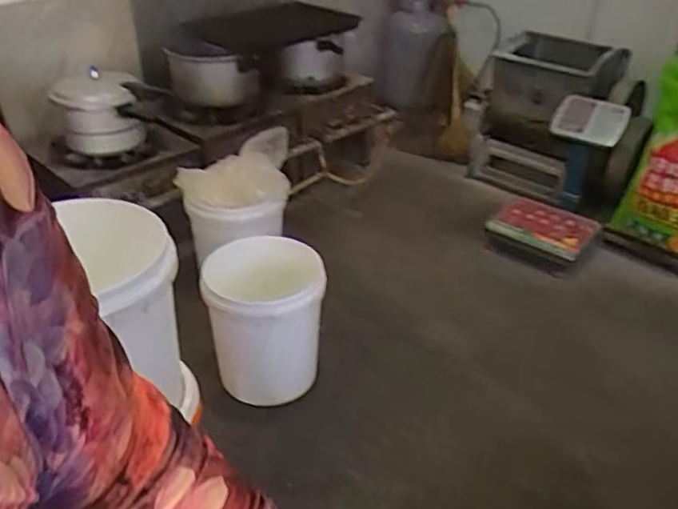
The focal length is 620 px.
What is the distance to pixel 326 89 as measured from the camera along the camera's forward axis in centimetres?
237.5

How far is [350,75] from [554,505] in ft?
5.158

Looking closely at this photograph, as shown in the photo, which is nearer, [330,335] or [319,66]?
[330,335]

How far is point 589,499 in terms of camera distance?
4.997 ft

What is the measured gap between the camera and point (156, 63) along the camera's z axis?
206.7 cm

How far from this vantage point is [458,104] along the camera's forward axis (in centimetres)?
280.1

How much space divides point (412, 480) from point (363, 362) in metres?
0.413

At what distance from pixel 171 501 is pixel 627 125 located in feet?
7.832

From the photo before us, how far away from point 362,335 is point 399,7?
1.276 m

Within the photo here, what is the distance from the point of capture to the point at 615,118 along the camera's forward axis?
7.606 feet

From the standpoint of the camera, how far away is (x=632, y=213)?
90.28 inches

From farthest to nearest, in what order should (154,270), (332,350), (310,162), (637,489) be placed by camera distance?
1. (310,162)
2. (332,350)
3. (637,489)
4. (154,270)

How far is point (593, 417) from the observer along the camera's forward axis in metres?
1.692

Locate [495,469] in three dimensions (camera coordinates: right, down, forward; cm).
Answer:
(40.2, 55.2, 160.1)

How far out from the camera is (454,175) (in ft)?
9.182

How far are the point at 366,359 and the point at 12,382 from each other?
68.63 inches

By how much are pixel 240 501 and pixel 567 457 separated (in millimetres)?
1415

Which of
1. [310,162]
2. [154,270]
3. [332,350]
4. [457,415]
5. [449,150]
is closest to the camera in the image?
[154,270]

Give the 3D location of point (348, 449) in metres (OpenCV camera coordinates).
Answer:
(0.023, 0.481, 1.539)

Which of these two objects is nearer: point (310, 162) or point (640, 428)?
point (640, 428)

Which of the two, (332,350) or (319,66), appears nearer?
(332,350)

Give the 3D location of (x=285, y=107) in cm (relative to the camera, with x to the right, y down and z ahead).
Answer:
(-20.3, -55.2, 234.2)

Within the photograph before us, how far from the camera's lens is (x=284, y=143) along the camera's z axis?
1901mm
